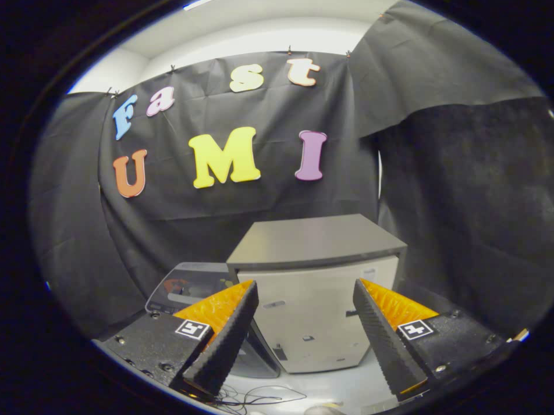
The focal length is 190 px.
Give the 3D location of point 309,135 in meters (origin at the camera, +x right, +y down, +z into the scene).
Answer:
(0.148, -0.415, 0.861)

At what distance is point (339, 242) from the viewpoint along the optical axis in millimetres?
402

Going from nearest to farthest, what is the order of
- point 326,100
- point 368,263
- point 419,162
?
point 368,263
point 419,162
point 326,100

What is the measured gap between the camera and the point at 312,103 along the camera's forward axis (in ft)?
2.72

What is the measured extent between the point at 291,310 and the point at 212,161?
0.83 meters

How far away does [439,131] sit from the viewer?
37.5cm

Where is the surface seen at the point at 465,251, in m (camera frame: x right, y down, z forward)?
(0.590, 0.168, 0.345)

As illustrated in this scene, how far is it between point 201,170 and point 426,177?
1010 millimetres

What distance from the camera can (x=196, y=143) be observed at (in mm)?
873

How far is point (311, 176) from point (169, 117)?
3.081 ft

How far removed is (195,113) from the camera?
2.758 ft

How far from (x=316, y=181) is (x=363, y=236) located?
0.54 metres

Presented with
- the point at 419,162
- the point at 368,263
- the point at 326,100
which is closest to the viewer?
the point at 368,263

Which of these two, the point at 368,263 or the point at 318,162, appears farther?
the point at 318,162

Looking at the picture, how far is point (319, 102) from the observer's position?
822 millimetres

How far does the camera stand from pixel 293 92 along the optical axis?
0.81m

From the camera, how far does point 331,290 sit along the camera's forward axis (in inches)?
13.68

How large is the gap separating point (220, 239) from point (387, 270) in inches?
32.71

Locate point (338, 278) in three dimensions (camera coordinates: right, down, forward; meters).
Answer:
(0.119, 0.165, 0.339)

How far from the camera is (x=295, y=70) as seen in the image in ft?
2.53

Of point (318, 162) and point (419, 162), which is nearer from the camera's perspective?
point (419, 162)

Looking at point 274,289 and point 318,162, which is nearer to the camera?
point 274,289

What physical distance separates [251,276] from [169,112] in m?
1.12
